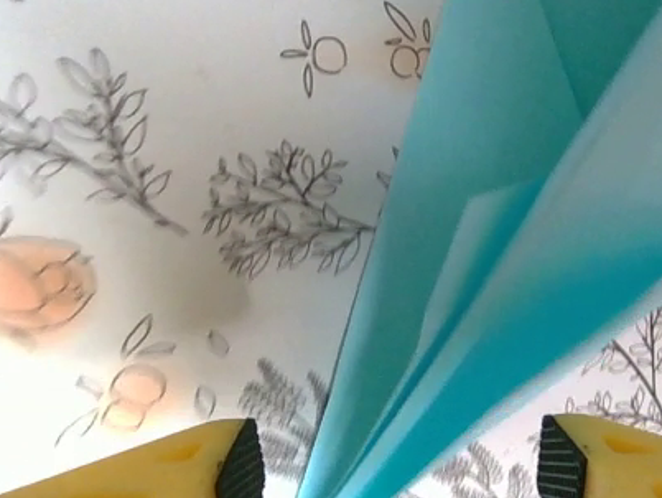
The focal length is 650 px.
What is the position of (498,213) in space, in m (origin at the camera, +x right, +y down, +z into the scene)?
(0.031, -0.007, 0.116)

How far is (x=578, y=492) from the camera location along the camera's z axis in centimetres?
7.8

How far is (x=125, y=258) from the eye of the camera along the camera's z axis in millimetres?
104

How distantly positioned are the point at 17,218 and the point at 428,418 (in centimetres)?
7.8

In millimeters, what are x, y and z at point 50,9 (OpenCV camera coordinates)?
(-37, -32, 86)

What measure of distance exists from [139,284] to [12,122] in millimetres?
31

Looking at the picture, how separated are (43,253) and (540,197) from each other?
3.29 inches

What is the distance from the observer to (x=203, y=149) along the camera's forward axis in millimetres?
100

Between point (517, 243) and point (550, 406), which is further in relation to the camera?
point (550, 406)

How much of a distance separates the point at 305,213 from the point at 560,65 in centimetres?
5.2

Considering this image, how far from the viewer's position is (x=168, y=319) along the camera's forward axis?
11.1cm

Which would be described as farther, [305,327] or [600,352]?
[600,352]

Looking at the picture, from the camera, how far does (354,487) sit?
126 mm

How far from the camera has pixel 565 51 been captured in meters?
0.107

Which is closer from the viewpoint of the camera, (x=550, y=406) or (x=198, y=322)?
(x=198, y=322)

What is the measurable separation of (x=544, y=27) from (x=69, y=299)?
3.51 inches

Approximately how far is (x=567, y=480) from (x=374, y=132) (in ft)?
0.196

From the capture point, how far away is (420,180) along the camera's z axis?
0.368ft

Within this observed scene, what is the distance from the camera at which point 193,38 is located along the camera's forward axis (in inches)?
3.65

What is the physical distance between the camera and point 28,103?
9.1cm

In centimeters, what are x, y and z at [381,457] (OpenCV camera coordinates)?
(1.0, 3.9, 12.3)
